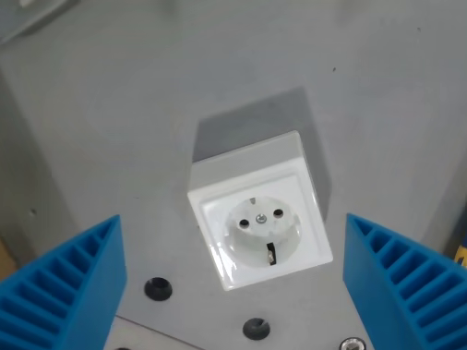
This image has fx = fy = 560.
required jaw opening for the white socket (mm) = 61
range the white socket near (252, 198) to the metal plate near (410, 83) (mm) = 108
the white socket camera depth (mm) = 279
